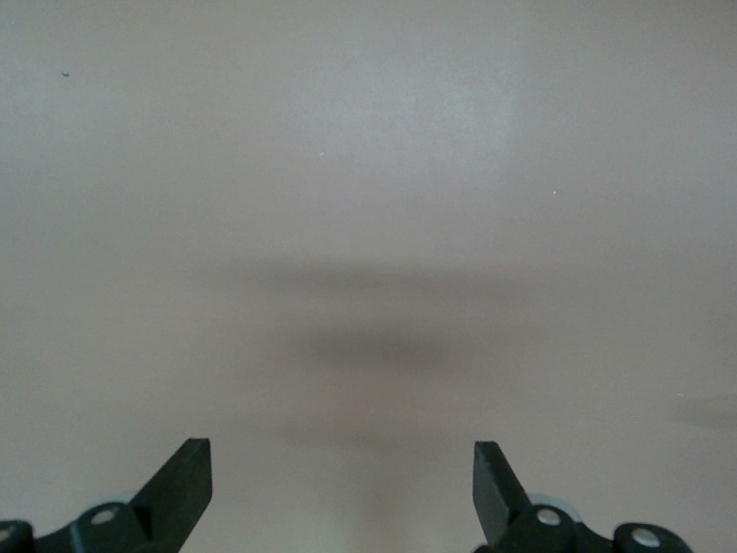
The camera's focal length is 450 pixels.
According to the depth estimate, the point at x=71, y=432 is 62.0 centimeters from the camera.
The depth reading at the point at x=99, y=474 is 63.2 centimeters.
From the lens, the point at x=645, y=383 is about 55.5 centimeters away.
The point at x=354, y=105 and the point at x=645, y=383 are 49.1 centimeters apart.
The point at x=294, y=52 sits 49.5 centimeters from the camera.
